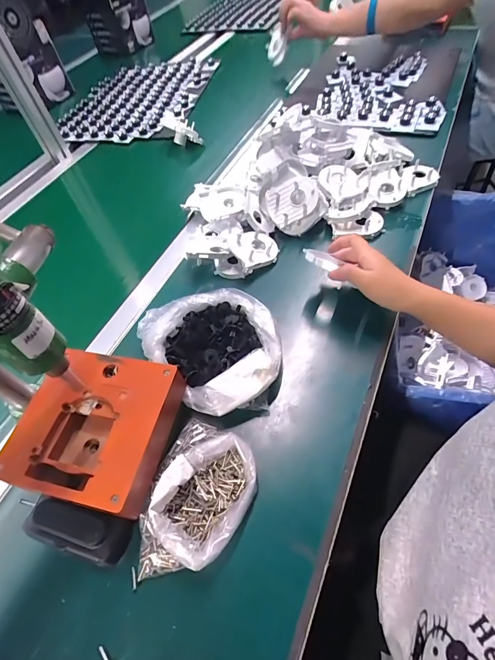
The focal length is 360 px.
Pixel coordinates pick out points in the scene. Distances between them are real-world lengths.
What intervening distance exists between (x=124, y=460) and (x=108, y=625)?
145 millimetres

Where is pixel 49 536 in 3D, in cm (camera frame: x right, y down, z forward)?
(-19.8, 20.7, 35.7)

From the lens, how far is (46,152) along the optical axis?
0.81 meters

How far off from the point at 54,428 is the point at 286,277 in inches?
14.45

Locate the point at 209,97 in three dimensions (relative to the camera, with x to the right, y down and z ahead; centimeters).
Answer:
(-11.1, -68.3, 104.4)

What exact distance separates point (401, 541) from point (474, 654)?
13.4 centimetres

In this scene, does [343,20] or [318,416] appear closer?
[318,416]

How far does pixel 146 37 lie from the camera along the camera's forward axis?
119.2 centimetres

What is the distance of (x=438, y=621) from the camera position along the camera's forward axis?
0.23m

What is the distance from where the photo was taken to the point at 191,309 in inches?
19.78

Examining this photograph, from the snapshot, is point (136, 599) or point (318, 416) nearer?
point (136, 599)

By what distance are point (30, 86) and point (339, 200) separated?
2.173 ft

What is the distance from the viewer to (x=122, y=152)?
86.6cm

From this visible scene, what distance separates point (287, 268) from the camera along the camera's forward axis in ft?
1.85

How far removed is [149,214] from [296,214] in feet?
1.86

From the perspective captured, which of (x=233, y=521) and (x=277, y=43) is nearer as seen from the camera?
(x=233, y=521)

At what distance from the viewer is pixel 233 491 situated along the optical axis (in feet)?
1.22

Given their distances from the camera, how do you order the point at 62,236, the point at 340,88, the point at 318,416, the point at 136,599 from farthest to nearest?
the point at 62,236 > the point at 340,88 > the point at 318,416 > the point at 136,599

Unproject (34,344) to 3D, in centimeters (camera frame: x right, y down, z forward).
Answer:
(-16.2, 1.1, 27.0)

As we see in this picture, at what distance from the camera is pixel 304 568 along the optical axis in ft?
1.09

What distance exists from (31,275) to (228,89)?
0.98 metres

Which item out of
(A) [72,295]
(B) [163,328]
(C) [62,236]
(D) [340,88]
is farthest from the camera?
(A) [72,295]

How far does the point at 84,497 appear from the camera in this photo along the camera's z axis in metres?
0.32
